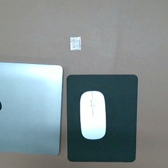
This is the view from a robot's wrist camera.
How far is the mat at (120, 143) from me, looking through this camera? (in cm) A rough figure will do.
Roughly 58cm from the viewpoint.
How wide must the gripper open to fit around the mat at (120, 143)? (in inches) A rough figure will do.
Probably around 6in.
